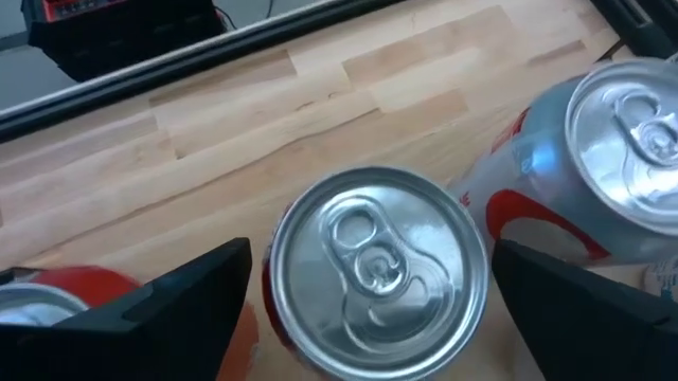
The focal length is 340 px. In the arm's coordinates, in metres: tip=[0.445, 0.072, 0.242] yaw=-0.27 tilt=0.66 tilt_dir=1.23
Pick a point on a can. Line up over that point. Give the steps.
Can: pixel (379, 312)
Spot straight below the gripper: (339, 288)
Error right in the image ≈ 0.000 m
Error up in the image ≈ -0.018 m
Image right, in the arm's axes = (cos(yaw), sin(yaw)) = (cos(-0.27), sin(-0.27)) = (0.964, -0.267)
Image up, in the arm's axes = (-sin(yaw), cos(yaw)) = (0.267, 0.964)
Move = error right × image right + error up × image up = 0.000 × (0.964, -0.267) + (-0.018) × (0.267, 0.964) = (-0.005, -0.017) m
New position = tip + move = (0.445, 0.072) + (-0.005, -0.017) = (0.440, 0.055) m
Length of the move = √((-0.005)² + (-0.017)²) = 0.018 m
Lined up before the move (within 0.02 m)? 0.018 < 0.02, so yes
